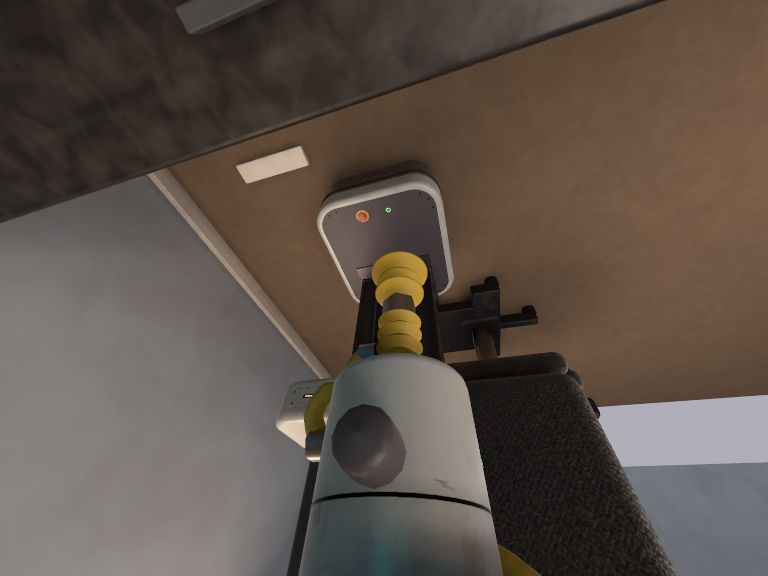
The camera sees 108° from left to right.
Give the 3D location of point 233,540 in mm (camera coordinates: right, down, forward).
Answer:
(-655, 1099, 1207)

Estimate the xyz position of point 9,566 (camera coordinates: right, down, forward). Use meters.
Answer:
(-0.864, 0.642, 0.640)

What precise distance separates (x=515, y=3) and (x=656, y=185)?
51.68 inches

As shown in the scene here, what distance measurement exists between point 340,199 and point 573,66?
2.863ft

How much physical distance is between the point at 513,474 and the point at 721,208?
1450mm

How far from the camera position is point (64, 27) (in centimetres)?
31.7

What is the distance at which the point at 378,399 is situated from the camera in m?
0.063

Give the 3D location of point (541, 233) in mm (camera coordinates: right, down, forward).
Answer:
(749, -259, 1319)

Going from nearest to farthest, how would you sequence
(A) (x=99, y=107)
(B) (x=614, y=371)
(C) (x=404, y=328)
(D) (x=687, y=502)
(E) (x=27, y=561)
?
(C) (x=404, y=328), (A) (x=99, y=107), (E) (x=27, y=561), (B) (x=614, y=371), (D) (x=687, y=502)

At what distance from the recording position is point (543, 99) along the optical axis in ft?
3.156

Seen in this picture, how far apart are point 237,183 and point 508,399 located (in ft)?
4.585

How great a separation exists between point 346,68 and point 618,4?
0.962 ft

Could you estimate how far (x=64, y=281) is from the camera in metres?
0.819

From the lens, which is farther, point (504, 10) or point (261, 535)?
point (261, 535)

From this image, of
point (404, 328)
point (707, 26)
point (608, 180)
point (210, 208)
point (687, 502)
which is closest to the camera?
point (404, 328)

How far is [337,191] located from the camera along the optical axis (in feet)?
3.441

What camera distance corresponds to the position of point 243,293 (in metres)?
1.531

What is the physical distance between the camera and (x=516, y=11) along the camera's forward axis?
0.965 ft

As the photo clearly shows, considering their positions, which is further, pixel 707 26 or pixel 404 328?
pixel 707 26

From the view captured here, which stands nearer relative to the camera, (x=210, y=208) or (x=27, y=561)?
(x=27, y=561)

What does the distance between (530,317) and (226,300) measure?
5.418 feet

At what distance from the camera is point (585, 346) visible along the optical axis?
1900 millimetres

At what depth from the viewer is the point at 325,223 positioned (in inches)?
41.08
